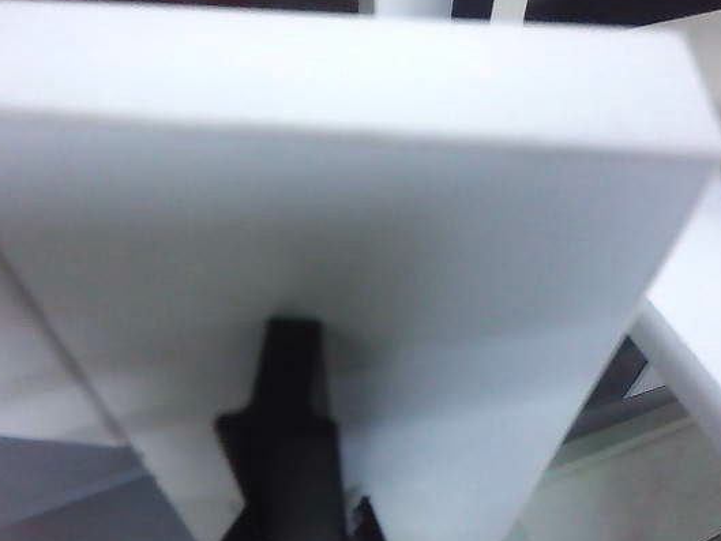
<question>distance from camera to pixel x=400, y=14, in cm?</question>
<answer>23.3cm.</answer>
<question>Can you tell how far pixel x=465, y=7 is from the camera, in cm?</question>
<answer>24.2cm.</answer>
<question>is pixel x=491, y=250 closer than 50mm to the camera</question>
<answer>Nope.</answer>
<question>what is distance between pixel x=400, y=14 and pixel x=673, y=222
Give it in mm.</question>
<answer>194mm.</answer>
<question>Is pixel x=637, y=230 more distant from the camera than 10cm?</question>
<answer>Nope.</answer>
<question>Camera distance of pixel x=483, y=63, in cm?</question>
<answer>5.7cm.</answer>
